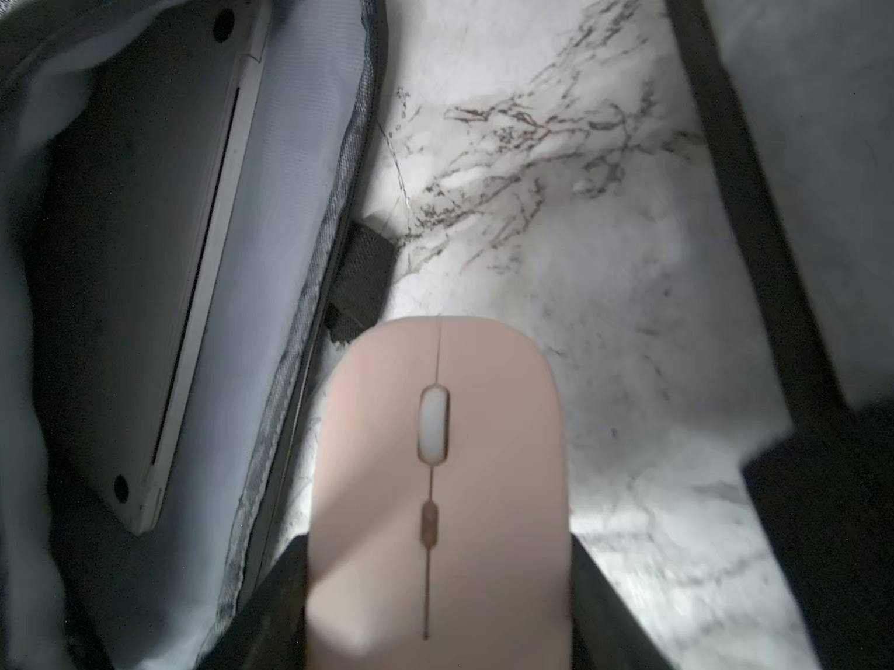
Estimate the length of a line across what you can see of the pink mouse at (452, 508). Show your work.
Actual size ≈ 5.3 cm
Opposite edges: (311, 508), (568, 508)
Size in pixels = 568 − 311 = 257 px
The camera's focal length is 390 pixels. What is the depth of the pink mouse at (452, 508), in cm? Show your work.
Depth = focal length × actual size / size in pixels = 390 × 5.3 / 257 = 8.0 cm
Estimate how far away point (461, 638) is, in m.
0.074
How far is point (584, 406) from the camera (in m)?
0.140
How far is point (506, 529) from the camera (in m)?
0.079
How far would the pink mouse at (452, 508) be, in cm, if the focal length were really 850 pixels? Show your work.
Depth = focal length × actual size / size in pixels = 850 × 5.3 / 257 = 17.5 cm
